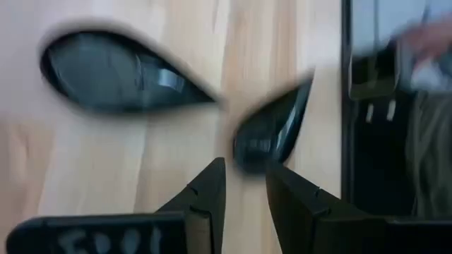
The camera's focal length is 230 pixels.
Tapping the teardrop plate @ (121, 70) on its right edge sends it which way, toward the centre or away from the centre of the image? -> away from the centre
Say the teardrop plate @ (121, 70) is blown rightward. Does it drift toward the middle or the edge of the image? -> the middle
